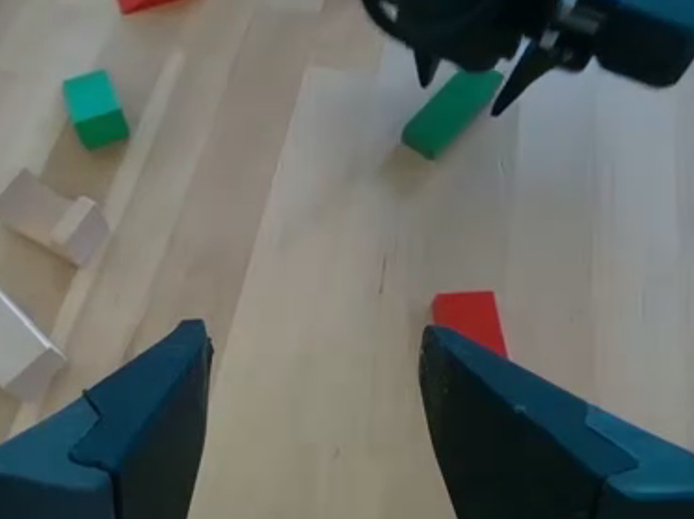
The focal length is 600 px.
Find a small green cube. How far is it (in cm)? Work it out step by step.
Location: (93, 105)
Opposite edges: (70, 119), (118, 101)
Size in the image = sqrt((118 - 70)^2 + (119 - 101)^2) = 51 px
Physical size: about 3.1 cm
Depth = focal length * physical size / size in the image = 600 * 3.1 / 51 = 36.5 cm
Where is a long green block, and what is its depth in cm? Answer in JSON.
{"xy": [466, 93], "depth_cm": 38.0}
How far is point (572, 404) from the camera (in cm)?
7.4
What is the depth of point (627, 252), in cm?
34.1
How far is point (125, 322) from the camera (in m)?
0.330
